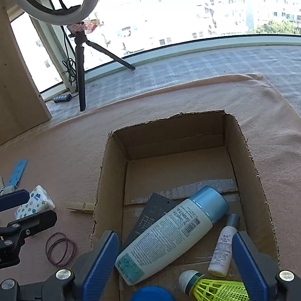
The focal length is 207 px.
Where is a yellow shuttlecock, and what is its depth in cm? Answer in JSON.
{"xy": [216, 299], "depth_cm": 15.4}
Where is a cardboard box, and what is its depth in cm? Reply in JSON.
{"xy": [103, 182], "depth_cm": 23.4}
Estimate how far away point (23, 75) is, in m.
0.363
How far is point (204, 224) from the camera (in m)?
0.216
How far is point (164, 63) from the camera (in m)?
0.502
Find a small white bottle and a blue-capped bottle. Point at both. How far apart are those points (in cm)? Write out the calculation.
Small white bottle: at (223, 249), depth ≈ 19.9 cm
Blue-capped bottle: at (169, 235), depth ≈ 21.1 cm
Difference across the image ≈ 5.6 cm
Depth difference = 21.1 - 19.9 = 1.2 cm
Total distance = √(difference across the image² + depth difference²) = √(5.6² + 1.2²) = 5.7 cm
